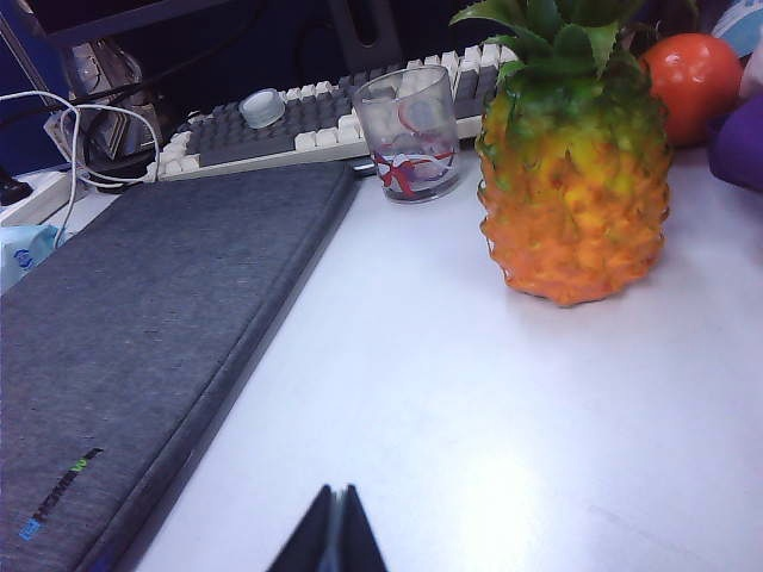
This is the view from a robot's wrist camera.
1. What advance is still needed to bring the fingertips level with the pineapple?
Estimated 18.3 centimetres.
